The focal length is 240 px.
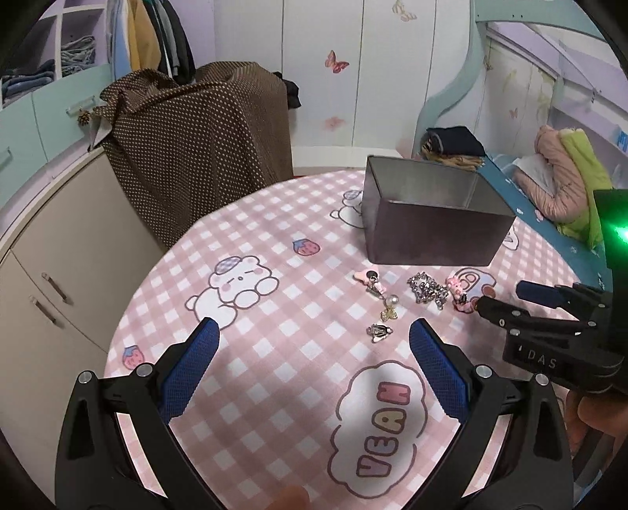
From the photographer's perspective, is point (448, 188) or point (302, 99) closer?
point (448, 188)

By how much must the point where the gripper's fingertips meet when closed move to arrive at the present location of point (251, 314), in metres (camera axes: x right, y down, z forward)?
(-0.049, 0.014, 0.049)

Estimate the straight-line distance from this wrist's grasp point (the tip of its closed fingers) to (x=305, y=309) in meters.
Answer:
0.055

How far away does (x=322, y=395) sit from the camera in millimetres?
136

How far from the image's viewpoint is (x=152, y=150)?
534mm

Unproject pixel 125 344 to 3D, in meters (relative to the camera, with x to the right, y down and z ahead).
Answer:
(-0.162, 0.078, 0.147)

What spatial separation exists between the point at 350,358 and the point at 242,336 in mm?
80

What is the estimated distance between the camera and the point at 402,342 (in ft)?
0.530

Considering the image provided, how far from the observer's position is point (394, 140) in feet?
4.122

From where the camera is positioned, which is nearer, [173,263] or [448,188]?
[173,263]

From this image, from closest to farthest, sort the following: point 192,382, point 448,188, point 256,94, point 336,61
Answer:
point 192,382 → point 448,188 → point 256,94 → point 336,61

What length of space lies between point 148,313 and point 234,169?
47.6cm

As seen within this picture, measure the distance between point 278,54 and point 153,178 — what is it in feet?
2.916

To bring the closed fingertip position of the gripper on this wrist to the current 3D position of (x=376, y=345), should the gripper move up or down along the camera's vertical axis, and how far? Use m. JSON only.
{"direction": "down", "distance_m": 0.032}

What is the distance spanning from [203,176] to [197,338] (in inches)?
23.90

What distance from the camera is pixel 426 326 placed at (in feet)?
0.325

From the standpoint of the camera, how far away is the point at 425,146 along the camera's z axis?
3.745 feet

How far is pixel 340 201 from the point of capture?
29.2cm

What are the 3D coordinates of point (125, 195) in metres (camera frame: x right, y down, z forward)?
(-0.636, -0.190, 0.611)

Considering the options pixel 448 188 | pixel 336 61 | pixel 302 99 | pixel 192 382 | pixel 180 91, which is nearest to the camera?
pixel 192 382

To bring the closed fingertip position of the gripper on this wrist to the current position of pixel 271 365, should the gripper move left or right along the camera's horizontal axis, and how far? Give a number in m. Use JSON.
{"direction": "left", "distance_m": 0.029}

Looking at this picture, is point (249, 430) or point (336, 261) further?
point (336, 261)

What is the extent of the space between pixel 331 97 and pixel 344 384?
4.312ft

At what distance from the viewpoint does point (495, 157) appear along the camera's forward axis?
1.168 metres

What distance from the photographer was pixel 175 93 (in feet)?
1.442

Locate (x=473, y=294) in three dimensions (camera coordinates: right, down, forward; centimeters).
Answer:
(15.0, 3.9, 19.0)

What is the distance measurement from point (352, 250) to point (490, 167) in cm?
146.1
